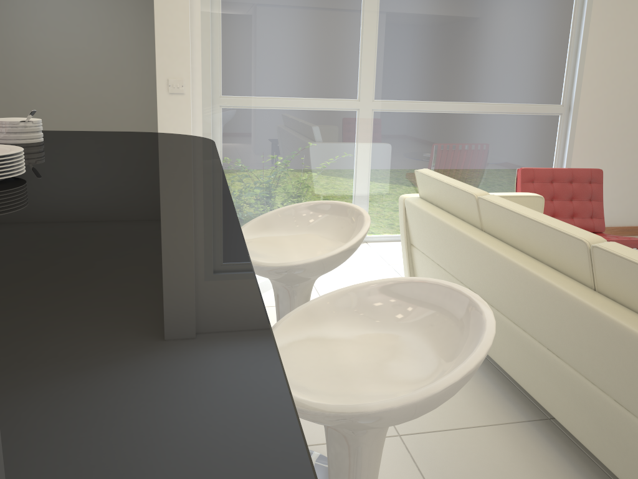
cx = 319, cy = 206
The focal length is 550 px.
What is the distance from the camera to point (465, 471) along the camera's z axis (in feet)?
6.81

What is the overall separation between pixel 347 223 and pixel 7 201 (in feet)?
3.67

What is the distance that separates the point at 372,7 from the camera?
4.57m

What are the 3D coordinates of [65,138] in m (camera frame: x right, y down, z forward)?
(-0.80, -0.22, 1.75)

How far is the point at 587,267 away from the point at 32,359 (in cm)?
189

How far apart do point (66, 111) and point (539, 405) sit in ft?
24.7

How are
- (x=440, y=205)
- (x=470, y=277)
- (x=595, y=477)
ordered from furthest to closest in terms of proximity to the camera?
(x=440, y=205)
(x=470, y=277)
(x=595, y=477)

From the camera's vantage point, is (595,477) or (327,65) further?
(327,65)

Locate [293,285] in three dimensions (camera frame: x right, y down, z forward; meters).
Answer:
(-0.08, 0.24, 1.69)

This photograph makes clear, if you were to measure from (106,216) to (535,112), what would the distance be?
4.97 meters

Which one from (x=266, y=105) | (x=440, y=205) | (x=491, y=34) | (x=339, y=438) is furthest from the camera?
(x=491, y=34)

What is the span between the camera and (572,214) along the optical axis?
431 cm

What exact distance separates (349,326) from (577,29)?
4.82m

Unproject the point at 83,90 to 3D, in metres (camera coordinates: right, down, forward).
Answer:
(-3.41, -1.68, 7.97)

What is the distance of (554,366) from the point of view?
207 cm

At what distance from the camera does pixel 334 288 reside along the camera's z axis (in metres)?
3.88

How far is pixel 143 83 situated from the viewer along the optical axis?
812 cm

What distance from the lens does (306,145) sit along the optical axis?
473 centimetres

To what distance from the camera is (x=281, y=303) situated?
1736mm

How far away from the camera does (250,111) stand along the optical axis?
180 inches

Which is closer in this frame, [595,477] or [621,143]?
[595,477]

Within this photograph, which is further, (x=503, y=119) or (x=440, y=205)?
(x=503, y=119)

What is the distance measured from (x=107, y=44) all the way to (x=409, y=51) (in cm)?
505
